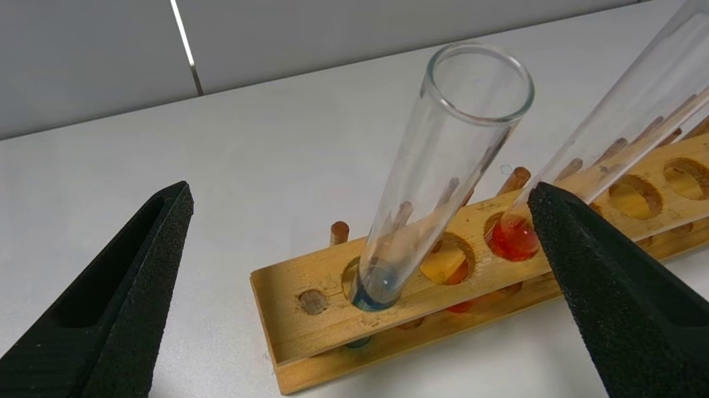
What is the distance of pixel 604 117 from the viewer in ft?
0.391

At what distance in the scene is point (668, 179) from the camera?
0.206 meters

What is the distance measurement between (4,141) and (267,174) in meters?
0.189

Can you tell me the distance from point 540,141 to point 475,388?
183mm

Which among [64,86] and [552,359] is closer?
[552,359]

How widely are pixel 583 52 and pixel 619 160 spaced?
0.304m

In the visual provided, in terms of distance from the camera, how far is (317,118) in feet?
1.051

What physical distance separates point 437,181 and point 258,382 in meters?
0.179

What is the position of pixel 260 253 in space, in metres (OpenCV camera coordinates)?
(-0.057, 0.033, 0.260)

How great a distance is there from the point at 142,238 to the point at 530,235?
13.3 cm

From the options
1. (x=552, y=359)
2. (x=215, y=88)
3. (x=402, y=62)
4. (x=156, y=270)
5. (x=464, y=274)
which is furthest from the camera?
(x=402, y=62)

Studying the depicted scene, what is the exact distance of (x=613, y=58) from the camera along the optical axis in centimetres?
37.7

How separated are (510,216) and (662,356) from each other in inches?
3.84

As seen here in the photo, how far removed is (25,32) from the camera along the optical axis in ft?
0.794

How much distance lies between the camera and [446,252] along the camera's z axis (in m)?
0.178

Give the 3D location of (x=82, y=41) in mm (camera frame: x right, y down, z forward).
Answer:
(-169, -98, 259)

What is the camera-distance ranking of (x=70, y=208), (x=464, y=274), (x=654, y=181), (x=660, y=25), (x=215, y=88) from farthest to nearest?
(x=660, y=25) → (x=215, y=88) → (x=70, y=208) → (x=654, y=181) → (x=464, y=274)

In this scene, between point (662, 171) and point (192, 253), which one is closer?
point (662, 171)

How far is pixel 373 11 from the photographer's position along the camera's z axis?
322 mm

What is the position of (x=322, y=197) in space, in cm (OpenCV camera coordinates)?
(-2.1, -0.1, 28.5)

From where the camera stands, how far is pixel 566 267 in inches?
4.26

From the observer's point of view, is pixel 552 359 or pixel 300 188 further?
pixel 300 188

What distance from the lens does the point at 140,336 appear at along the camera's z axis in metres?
0.084
